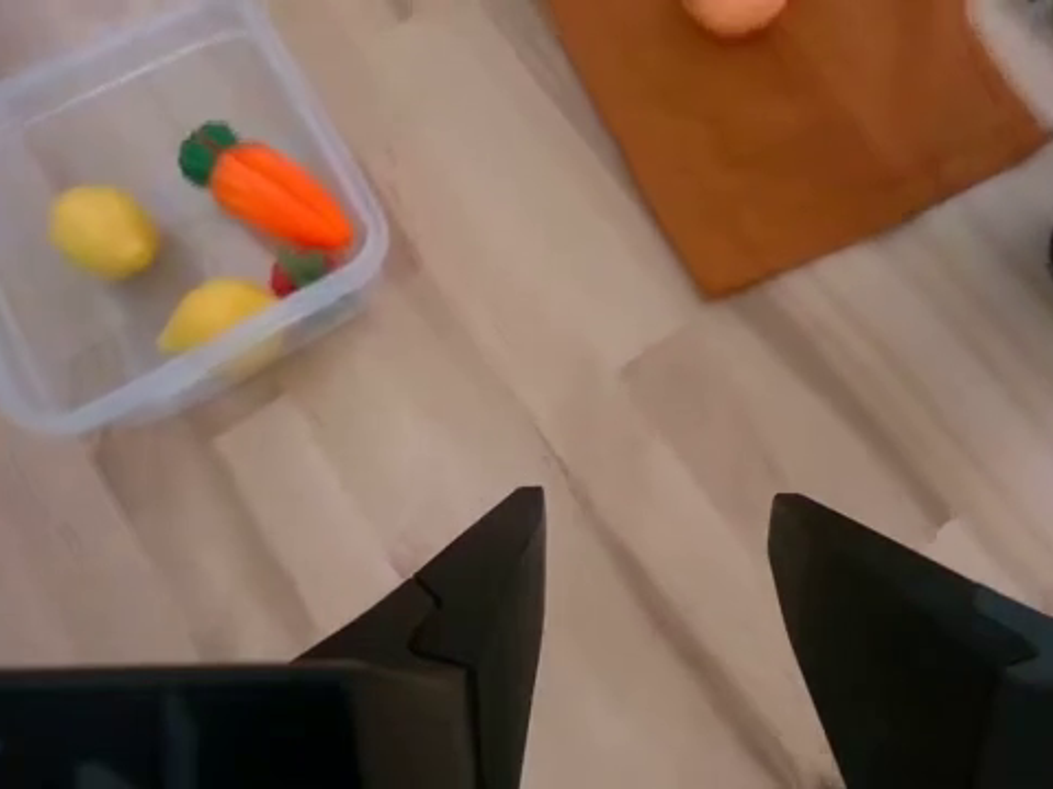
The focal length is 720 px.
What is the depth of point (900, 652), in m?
0.074
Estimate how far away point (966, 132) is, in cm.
38.9
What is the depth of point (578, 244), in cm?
37.6
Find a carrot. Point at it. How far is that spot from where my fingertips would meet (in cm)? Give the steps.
Where the fingertips would meet: at (650, 522), depth ~ 10.9 cm
Carrot: at (262, 185), depth ~ 34.1 cm
Ahead = object depth - fingertip depth = 34.1 - 10.9 = 23.2 cm
Right of the fingertips ~ -16.3 cm
Down from the fingertips ~ -12.2 cm
Total distance = sqrt(ahead**2 + right**2 + down**2) = sqrt(23.2**2 + (-16.3)**2 + (-12.2)**2) = 30.9 cm
